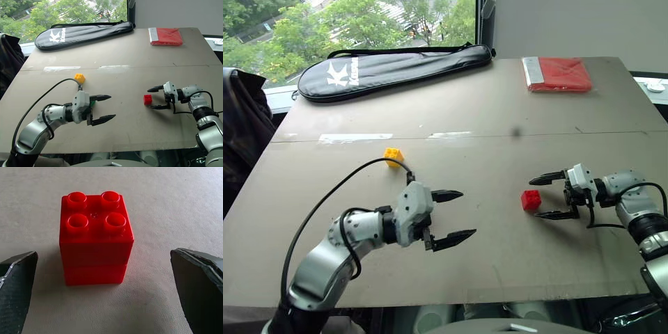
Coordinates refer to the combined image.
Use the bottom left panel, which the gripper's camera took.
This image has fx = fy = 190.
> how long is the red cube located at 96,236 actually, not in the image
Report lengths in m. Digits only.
0.048
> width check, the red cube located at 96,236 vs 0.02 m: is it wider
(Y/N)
Y
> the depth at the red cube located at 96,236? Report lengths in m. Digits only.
0.084
